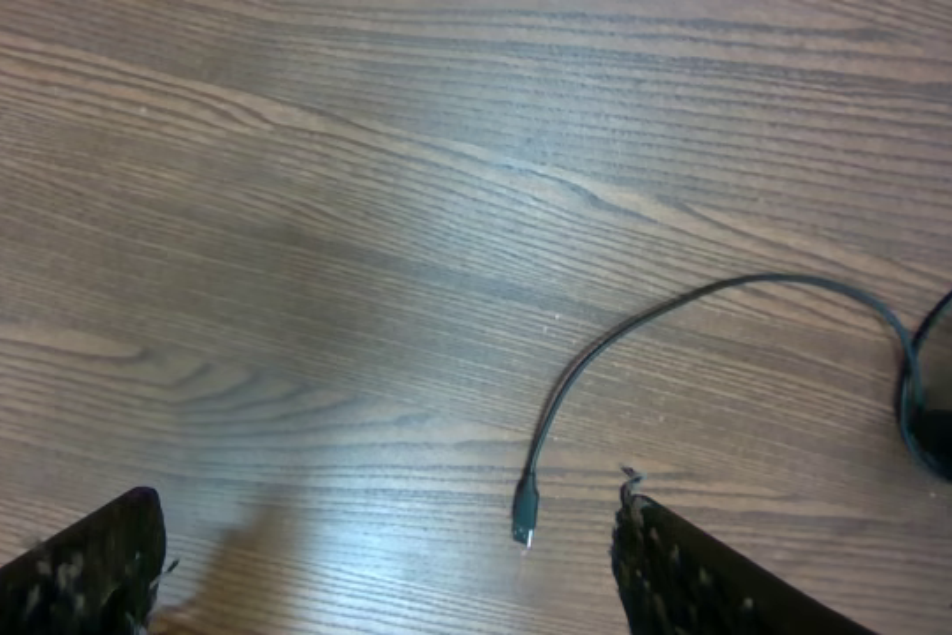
The arm's lateral step to align the jaws with the small plug is 8.6 cm to the right.
Along the camera's viewing axis, the small plug is 37.9 cm out.
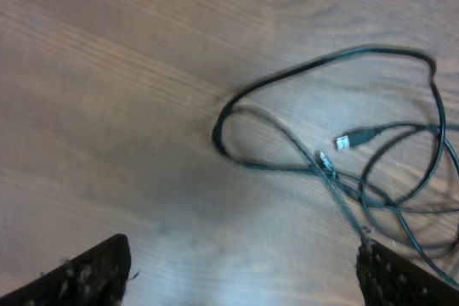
The arm's lateral step to align the jaws with the small plug at (359, 136) is 12.0 cm to the right.
Along the camera's viewing axis, the small plug at (359, 136) is 29.4 cm out.
